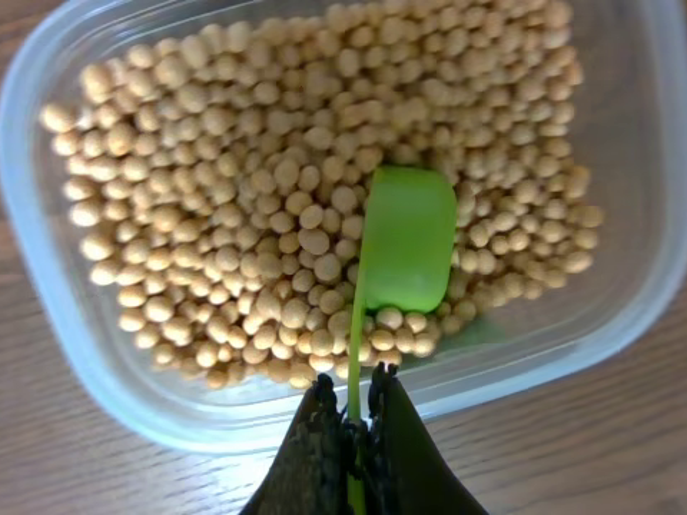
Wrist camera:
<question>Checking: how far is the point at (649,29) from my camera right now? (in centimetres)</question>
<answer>17.5</answer>
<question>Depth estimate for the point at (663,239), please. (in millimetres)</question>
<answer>115</answer>
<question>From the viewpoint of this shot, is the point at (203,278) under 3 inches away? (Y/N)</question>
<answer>N.</answer>
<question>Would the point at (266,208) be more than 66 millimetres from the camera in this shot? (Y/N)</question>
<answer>Y.</answer>
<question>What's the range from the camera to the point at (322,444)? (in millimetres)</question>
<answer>72</answer>
